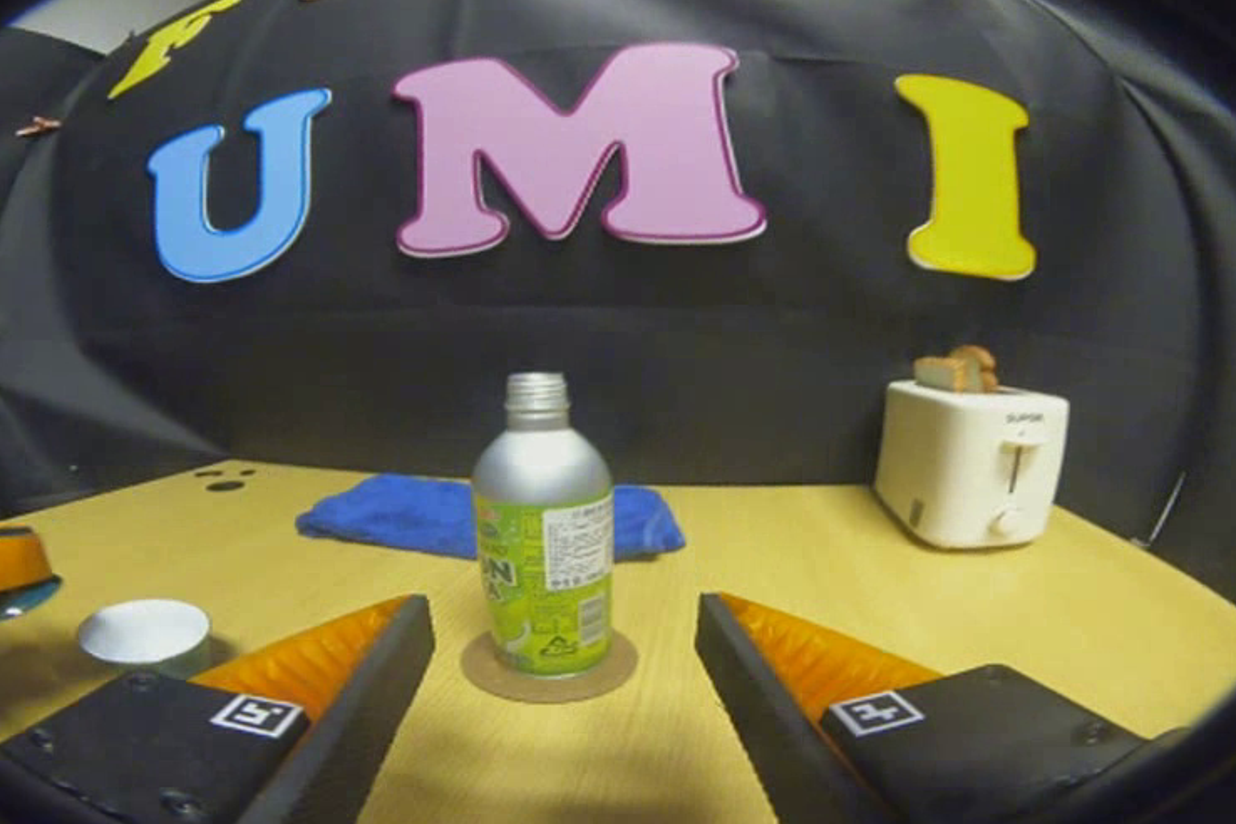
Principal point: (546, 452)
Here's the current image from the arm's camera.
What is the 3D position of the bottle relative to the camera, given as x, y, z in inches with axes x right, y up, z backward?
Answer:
[-0.1, -0.5, -9.3]
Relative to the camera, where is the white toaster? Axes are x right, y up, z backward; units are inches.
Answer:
[13.4, 0.2, -13.5]
